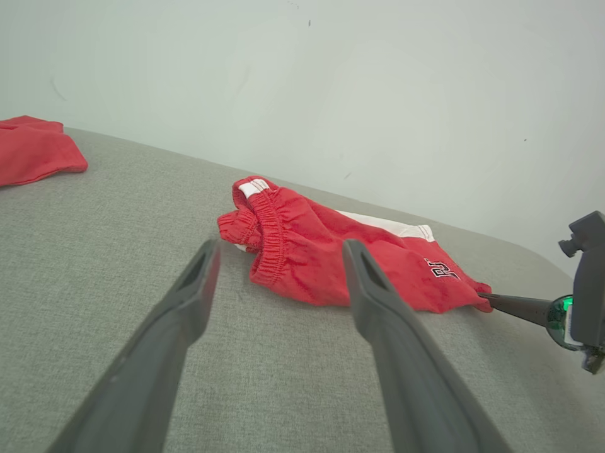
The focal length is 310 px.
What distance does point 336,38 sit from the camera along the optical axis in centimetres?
54.9

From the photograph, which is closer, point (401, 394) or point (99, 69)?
point (401, 394)

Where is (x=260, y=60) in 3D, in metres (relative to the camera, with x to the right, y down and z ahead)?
(-0.074, -0.293, 0.540)

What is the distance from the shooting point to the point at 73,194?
271mm

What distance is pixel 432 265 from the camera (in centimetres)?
33.9

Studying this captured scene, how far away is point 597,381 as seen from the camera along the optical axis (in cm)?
32.8

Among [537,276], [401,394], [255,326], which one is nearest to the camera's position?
[401,394]

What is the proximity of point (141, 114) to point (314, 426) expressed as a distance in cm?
56.9

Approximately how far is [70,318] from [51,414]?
5.8 cm

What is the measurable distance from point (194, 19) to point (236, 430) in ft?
1.898

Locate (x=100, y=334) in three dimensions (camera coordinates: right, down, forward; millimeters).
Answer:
(-126, 68, 177)

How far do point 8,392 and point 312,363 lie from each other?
0.179 m

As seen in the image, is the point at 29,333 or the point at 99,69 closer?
the point at 29,333

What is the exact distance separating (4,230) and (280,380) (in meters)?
0.237

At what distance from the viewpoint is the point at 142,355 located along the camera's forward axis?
0.059 m

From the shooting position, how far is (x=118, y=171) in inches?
13.19

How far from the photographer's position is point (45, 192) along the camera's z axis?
261 mm

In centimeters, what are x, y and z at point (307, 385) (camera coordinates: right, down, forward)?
(0.3, 10.8, 20.2)

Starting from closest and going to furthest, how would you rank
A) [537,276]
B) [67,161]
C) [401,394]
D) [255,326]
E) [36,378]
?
[401,394] → [36,378] → [255,326] → [67,161] → [537,276]

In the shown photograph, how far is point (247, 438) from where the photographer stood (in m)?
0.166

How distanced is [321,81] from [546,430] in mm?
573

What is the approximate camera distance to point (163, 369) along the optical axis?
0.196 ft

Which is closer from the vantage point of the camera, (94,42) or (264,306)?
(264,306)
